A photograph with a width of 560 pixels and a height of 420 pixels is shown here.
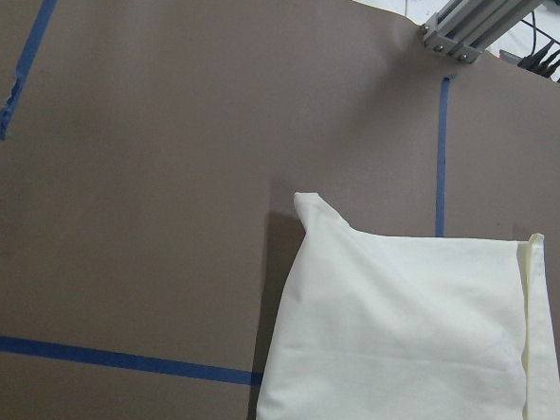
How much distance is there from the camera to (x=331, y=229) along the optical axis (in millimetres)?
383

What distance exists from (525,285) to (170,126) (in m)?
0.390

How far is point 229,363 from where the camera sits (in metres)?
0.343

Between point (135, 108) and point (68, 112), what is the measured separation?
5.2 centimetres

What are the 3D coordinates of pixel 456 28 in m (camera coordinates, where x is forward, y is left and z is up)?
(0.468, -0.187, 0.192)

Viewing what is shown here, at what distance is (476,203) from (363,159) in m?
0.136

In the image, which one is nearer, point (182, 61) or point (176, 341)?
point (176, 341)

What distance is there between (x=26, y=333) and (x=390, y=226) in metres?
0.316

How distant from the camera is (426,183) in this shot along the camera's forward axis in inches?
17.79

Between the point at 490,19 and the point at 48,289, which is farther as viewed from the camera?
the point at 490,19

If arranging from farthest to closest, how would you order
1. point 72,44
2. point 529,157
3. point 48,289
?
point 529,157 → point 72,44 → point 48,289

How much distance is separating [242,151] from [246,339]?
16.2 cm

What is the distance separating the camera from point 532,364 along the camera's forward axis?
1.406ft

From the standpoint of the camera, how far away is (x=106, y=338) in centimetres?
32.0

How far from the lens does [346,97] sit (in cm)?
44.9

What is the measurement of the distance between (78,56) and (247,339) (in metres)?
0.275

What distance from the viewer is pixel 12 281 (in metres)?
0.312

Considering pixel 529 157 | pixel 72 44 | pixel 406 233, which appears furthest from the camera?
pixel 529 157

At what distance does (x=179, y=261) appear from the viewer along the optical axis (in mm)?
352

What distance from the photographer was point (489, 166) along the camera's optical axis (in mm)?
485

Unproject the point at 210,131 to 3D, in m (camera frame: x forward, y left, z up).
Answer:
(0.392, 0.061, 0.070)

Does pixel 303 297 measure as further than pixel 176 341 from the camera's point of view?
Yes

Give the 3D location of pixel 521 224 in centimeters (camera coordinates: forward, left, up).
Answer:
(47.7, -26.2, -1.6)
